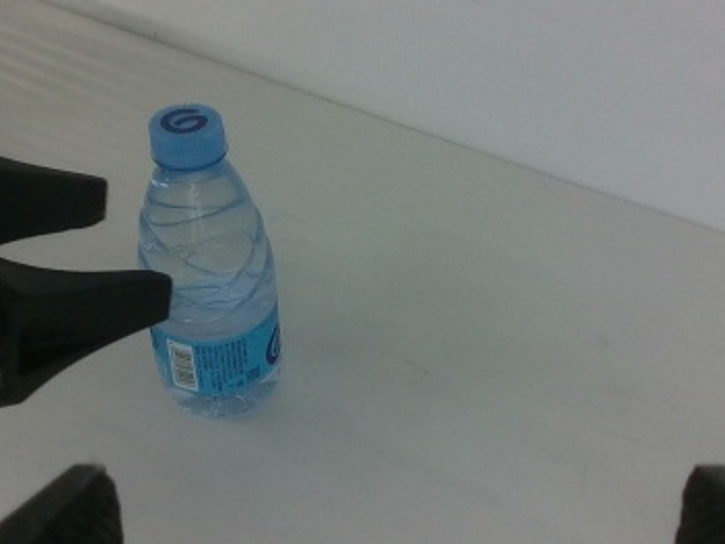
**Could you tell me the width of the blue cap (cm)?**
3

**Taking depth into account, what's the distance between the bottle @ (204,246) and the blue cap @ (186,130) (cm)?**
5

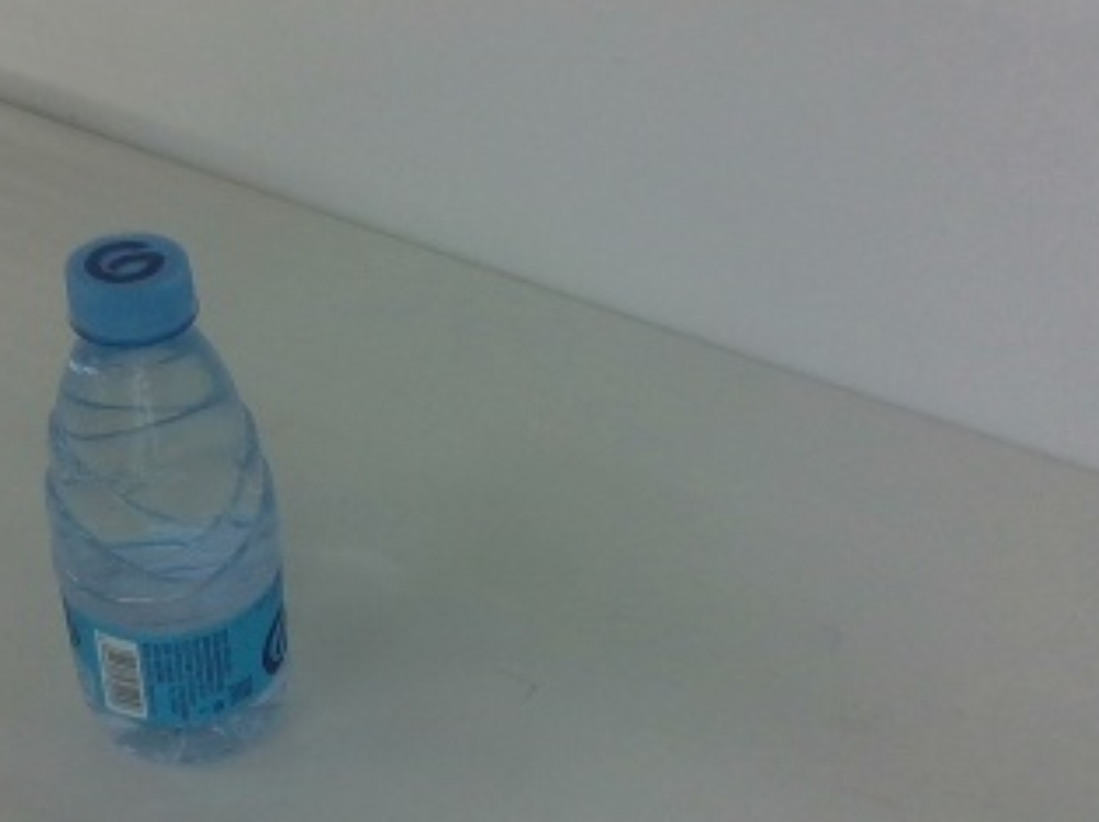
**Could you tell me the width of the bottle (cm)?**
6

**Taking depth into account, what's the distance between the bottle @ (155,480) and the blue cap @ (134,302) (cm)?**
5

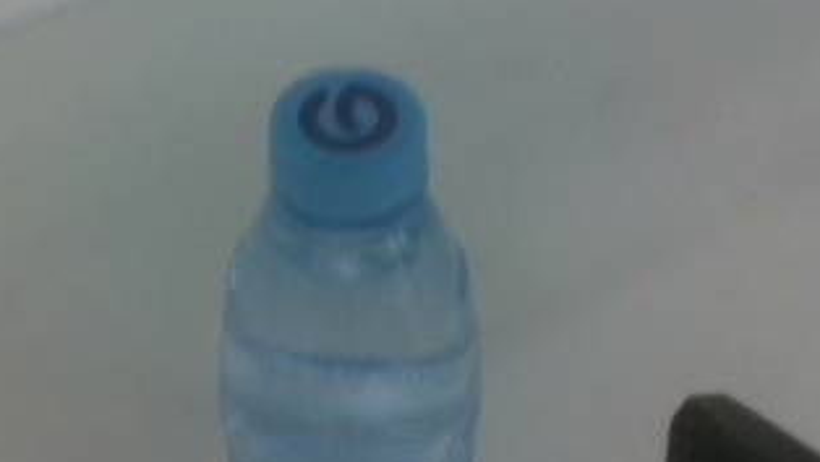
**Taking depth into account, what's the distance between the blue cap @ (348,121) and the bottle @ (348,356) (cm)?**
5

